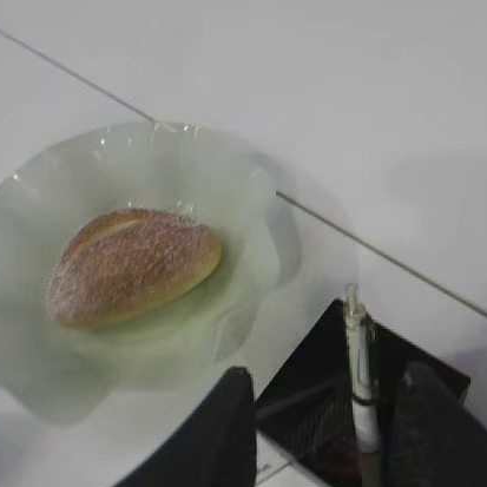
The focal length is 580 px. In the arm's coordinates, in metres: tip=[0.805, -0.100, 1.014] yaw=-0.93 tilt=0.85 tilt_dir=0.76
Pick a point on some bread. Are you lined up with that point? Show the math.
Bread: at (137, 258)
Where the gripper would land if lowered vertically: (358, 448)
Error right in the picture ≈ -0.133 m
Error up in the picture ≈ 0.118 m
Picture right, in the arm's axes = (cos(yaw), sin(yaw)) = (cos(-0.93), sin(-0.93)) = (0.598, -0.802)
Picture up, in the arm's axes = (-sin(yaw), cos(yaw)) = (0.802, 0.598)
Move = error right × picture right + error up × picture up = -0.133 × (0.598, -0.802) + 0.118 × (0.802, 0.598) = (0.015, 0.177) m
Target = tip + move = (0.805, -0.100) + (0.015, 0.177) = (0.820, 0.077) m
Length of the move = √(0.015² + 0.177²) = 0.178 m
Lined up (within 0.02 m)? 0.178 ≥ 0.02, so no
